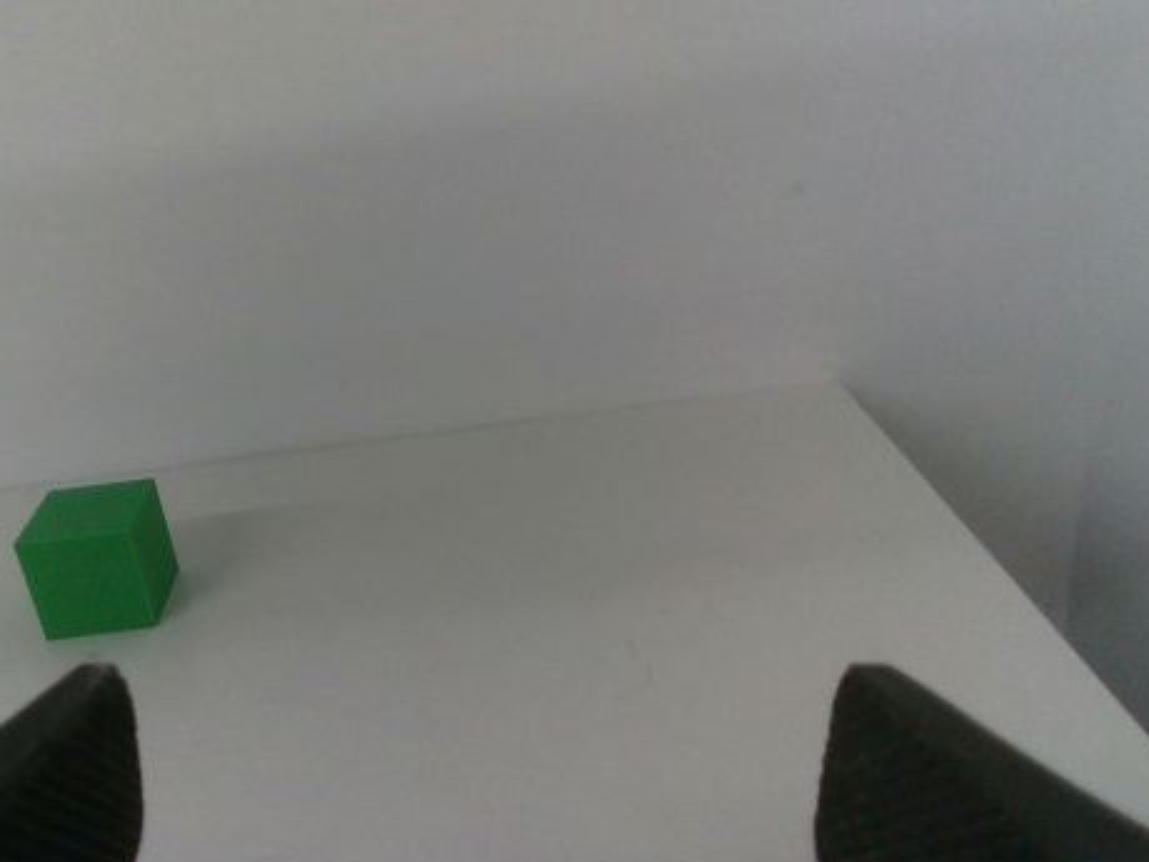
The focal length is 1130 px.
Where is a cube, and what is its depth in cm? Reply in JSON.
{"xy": [96, 548], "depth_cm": 48.7}
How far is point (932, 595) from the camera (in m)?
0.44
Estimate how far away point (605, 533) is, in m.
0.51
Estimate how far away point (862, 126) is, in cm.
57.3
